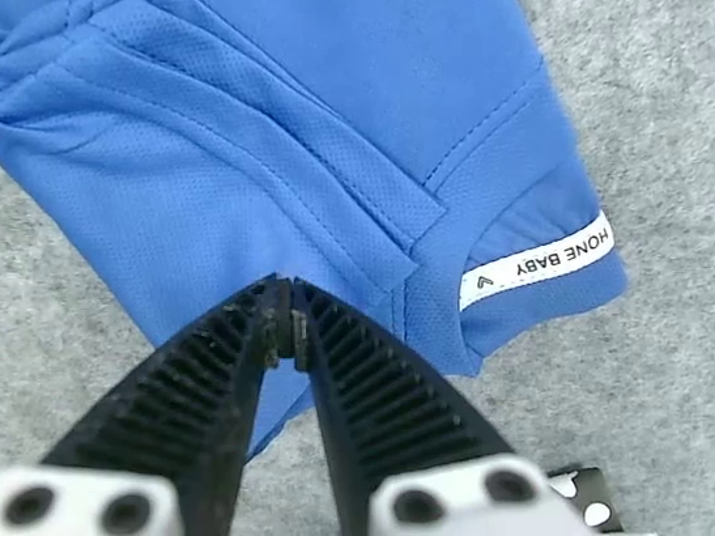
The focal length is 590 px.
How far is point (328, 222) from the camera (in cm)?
16.9
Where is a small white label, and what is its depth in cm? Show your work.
Pixel: (533, 262)
Endpoints: (460, 298), (612, 231)
Span in pixels = √((612 − 460)² + (298 − 231)²) = 166 px
Physical span ≈ 4.8 cm
Distance = focal length × physical span ÷ span in pixels = 590 × 4.8 ÷ 166 = 17.1 cm
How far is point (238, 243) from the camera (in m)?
0.166
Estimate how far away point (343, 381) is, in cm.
10.0
